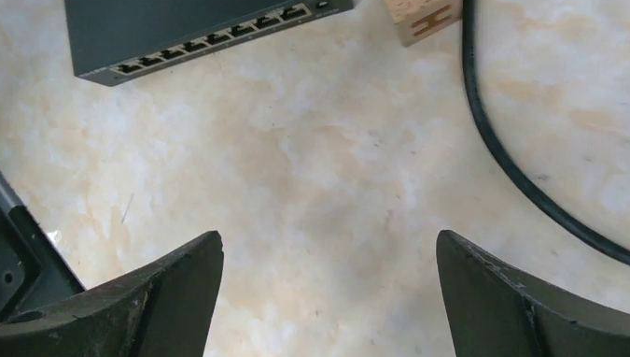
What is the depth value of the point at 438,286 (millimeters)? 186 mm
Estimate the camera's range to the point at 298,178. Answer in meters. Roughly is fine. 0.21 m
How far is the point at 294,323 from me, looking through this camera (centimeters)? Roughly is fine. 21 cm
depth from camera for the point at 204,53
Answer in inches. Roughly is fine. 9 in
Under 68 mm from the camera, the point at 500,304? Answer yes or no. no
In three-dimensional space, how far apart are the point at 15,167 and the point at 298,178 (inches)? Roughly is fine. 8 in
